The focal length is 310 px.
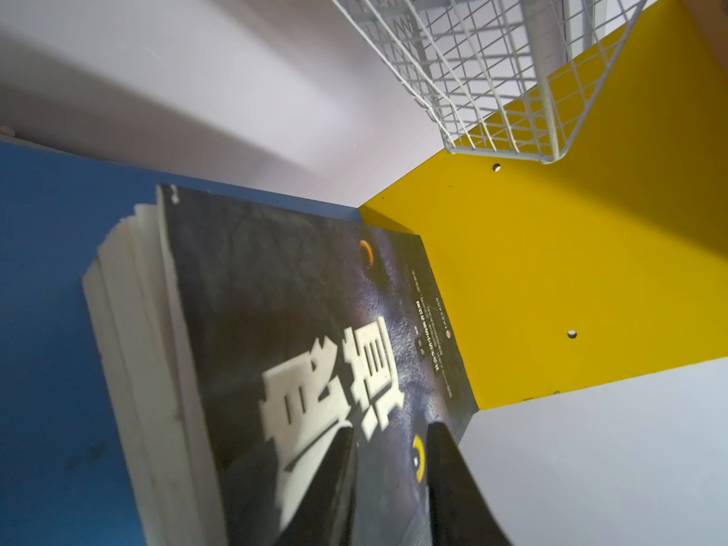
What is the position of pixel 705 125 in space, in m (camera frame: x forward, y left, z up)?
(0.160, -0.196, 0.080)

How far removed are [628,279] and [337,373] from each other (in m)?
0.192

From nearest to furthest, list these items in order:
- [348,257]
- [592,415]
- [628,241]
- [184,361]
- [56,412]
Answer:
[184,361]
[56,412]
[348,257]
[628,241]
[592,415]

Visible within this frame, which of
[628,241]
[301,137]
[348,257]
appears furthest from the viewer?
[301,137]

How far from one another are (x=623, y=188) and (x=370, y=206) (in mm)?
187

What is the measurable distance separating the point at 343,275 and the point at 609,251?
0.175m

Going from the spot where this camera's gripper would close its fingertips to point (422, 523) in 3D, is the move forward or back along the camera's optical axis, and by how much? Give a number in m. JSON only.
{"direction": "forward", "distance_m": 0.052}

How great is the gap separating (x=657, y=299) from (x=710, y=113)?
103 millimetres

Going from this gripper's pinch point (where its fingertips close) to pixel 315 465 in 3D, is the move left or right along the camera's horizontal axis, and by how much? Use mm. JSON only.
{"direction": "left", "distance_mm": 22}

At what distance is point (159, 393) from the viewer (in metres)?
0.087

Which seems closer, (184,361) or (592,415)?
(184,361)

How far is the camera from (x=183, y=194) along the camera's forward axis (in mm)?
89

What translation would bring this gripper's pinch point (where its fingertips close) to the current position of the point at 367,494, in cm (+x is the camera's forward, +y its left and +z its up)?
(2.7, 0.5, -3.2)

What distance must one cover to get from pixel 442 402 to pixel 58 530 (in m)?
0.174

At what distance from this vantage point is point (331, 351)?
12.5 centimetres

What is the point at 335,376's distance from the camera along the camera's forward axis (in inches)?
4.87

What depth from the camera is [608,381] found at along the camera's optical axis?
0.193 m

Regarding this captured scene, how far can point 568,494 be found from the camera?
49.9 cm

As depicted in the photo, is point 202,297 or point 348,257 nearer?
point 202,297

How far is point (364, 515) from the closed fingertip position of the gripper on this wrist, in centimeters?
4.3

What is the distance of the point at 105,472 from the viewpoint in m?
0.106

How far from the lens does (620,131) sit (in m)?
0.181

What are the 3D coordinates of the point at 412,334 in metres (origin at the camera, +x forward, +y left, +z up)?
(0.192, -0.032, -0.036)

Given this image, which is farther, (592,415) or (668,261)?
(592,415)

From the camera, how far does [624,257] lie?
7.23 inches

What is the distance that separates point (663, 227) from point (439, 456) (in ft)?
0.661

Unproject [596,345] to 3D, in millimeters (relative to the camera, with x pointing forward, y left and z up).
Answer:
(195, -157, -45)
